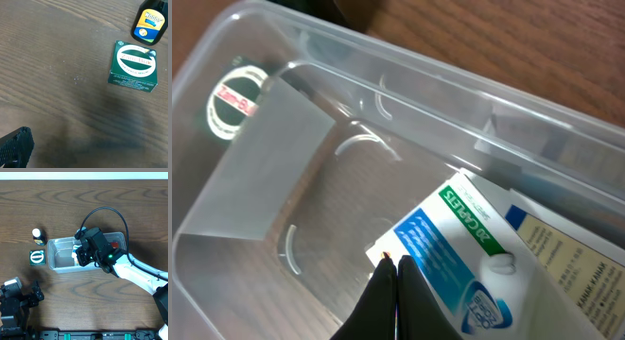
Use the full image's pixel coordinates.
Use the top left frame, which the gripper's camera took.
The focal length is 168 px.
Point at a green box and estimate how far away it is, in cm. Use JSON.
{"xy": [134, 66], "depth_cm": 22.7}
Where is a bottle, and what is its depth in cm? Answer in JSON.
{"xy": [153, 18], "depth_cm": 25.0}
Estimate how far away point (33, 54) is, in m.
0.24
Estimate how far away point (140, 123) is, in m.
0.21
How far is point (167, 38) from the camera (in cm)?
31.1
